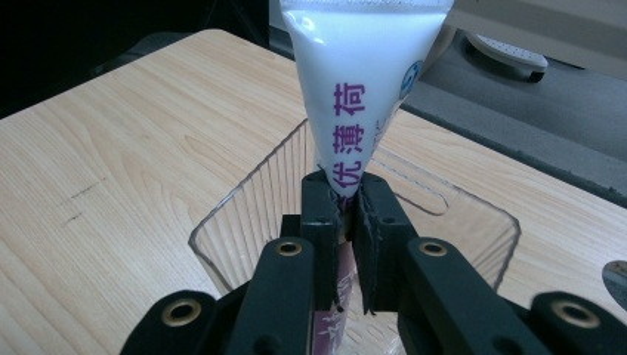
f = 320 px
The point at 210,99 or the point at 51,55: which one is nearer the camera? -> point at 210,99
How far back from the lens is the point at 578,64 in mm? No need to be exact. -> 1027
Nearer to camera: the point at 172,201, or the point at 127,272? -> point at 127,272
